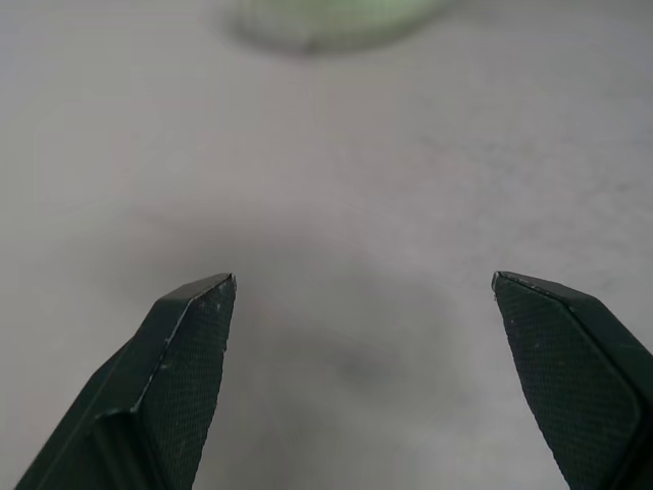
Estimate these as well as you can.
Query: which one is more distant the surface at (x=526, y=321) or the surface at (x=585, y=422)
Reply in plain English.
Result: The surface at (x=526, y=321), I'd say.
Query: Who is nearer to the camera, the surface at (x=529, y=185) or the surface at (x=539, y=343)? Reply in plain English.
Result: Looks like the surface at (x=539, y=343).
Query: Judging from the image, how far is the surface at (x=442, y=178) from the surface at (x=526, y=321)? Reply in plain English.
Result: Roughly 122 mm.
